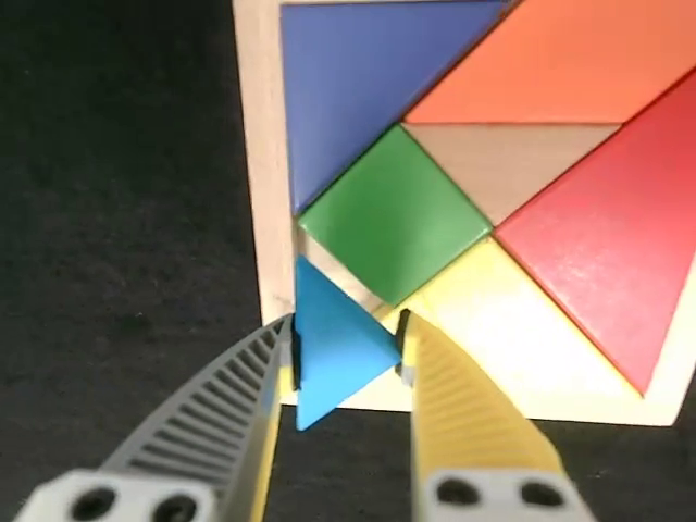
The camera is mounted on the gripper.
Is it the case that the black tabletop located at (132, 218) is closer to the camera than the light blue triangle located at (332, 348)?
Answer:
no
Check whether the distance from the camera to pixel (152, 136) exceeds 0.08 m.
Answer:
yes
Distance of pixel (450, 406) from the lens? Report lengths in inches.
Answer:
3.7 in
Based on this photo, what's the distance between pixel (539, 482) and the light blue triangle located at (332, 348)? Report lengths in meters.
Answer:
0.052 m
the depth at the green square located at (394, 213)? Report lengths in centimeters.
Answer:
12.5 cm
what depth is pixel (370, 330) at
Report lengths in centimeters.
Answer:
11.4 cm
